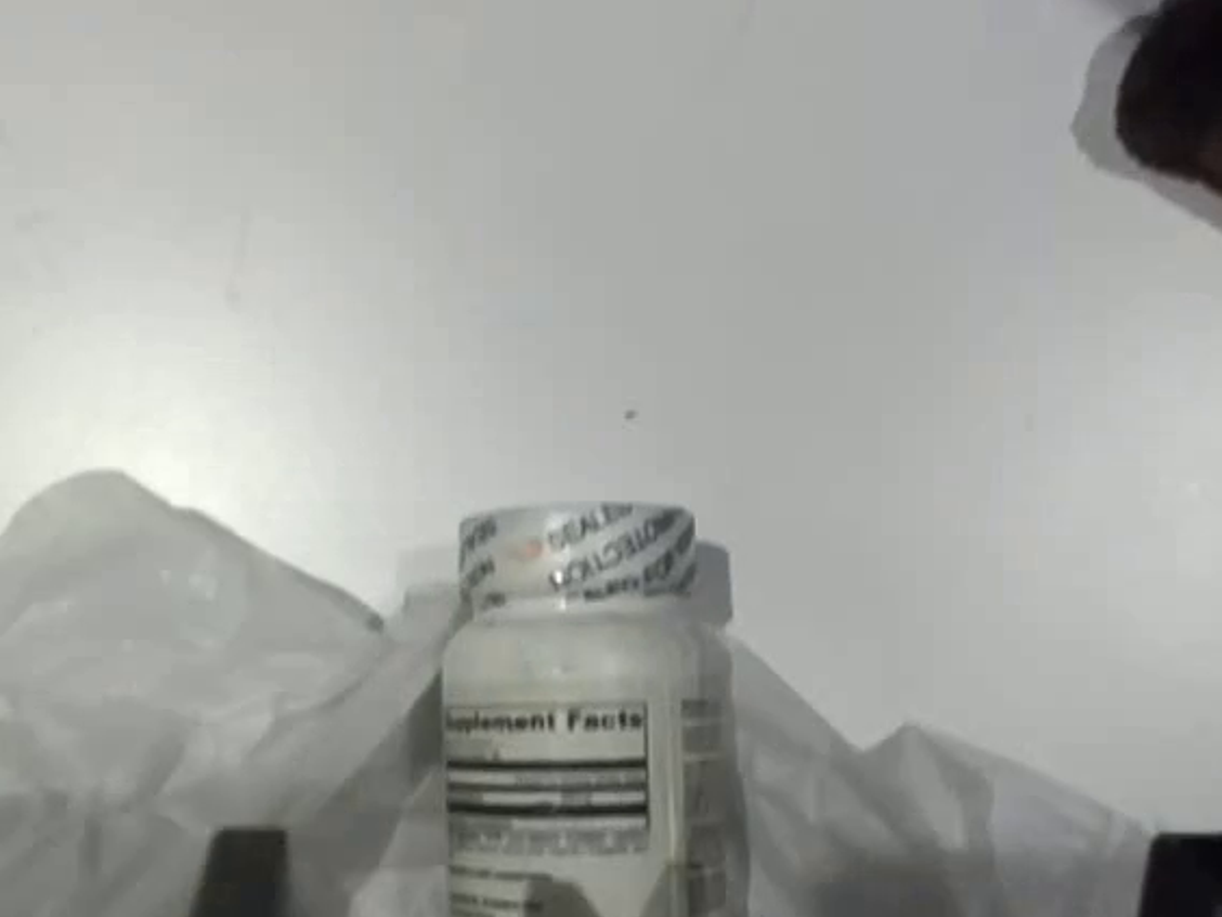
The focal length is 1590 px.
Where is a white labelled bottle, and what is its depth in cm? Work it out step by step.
Position in the image: (577, 788)
Edges: (442, 769), (736, 757)
Size in the image = √((736 - 442)² + (769 - 757)²) = 294 px
Actual size ≈ 4.7 cm
Distance from the camera = focal length × actual size / size in the image = 1590 × 4.7 / 294 = 25.4 cm
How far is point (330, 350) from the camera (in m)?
0.30
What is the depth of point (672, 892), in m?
0.24
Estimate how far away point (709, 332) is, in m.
0.29
